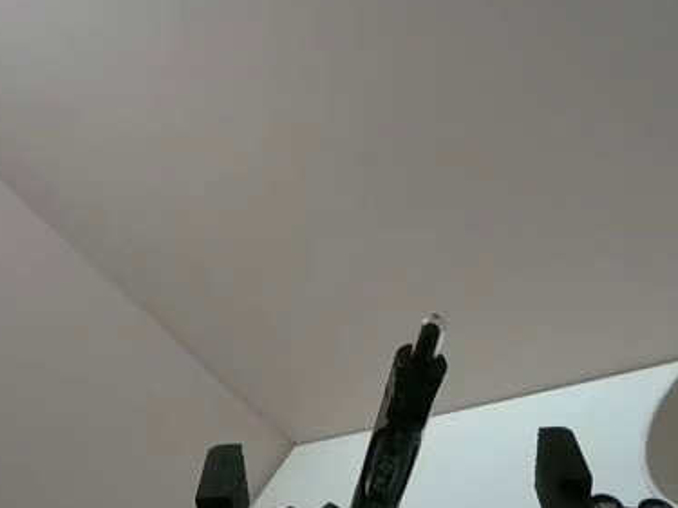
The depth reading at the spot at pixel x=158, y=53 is 51.4 cm.
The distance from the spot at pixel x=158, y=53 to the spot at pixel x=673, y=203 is 35.8 cm.
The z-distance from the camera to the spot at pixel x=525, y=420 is 52.1 cm.
